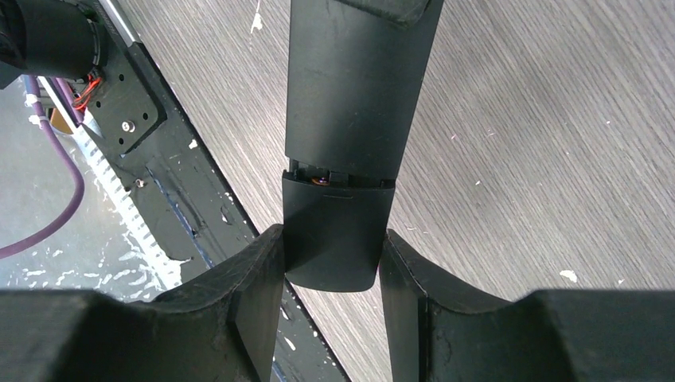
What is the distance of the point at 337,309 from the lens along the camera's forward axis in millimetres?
286

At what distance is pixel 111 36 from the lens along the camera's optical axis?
294 mm

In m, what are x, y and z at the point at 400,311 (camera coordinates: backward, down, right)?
(-0.092, 0.032, 0.016)

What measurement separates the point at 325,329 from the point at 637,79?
0.273 meters

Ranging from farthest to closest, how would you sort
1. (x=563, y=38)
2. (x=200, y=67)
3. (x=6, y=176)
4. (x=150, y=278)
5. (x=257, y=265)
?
(x=6, y=176), (x=150, y=278), (x=200, y=67), (x=563, y=38), (x=257, y=265)

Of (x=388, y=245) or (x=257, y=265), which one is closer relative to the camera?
(x=257, y=265)

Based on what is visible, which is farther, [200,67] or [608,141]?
[200,67]

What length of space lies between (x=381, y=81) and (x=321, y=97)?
0.018 metres

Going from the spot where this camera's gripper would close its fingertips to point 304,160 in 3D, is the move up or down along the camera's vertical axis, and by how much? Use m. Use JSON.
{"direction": "up", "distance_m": 0.027}

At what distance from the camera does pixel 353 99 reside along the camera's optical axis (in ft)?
0.318

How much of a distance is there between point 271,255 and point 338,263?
32 mm

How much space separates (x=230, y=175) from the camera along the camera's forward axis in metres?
0.293

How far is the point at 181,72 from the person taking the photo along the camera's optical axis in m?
0.288

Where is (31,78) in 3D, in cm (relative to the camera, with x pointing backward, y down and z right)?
(-34.9, -11.7, -31.5)

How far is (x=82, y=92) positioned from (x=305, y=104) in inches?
12.42

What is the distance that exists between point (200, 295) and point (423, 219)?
0.645ft

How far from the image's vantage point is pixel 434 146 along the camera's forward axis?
23.2cm

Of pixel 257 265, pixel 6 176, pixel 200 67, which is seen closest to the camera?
pixel 257 265

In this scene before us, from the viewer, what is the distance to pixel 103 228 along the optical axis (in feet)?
1.170

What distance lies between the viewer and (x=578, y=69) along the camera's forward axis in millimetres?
196

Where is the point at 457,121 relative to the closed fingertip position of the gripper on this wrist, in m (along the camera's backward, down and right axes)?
(-0.075, -0.063, 0.080)

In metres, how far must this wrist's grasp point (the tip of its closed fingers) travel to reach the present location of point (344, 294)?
0.148

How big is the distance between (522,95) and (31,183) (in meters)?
0.489

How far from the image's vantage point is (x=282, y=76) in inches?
10.20

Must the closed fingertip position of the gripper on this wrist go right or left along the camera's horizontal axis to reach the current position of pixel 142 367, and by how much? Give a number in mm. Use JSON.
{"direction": "left", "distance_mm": 22}

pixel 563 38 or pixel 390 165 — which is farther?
pixel 563 38

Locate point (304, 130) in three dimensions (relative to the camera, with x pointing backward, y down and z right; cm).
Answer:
(-10.5, -1.9, -1.1)
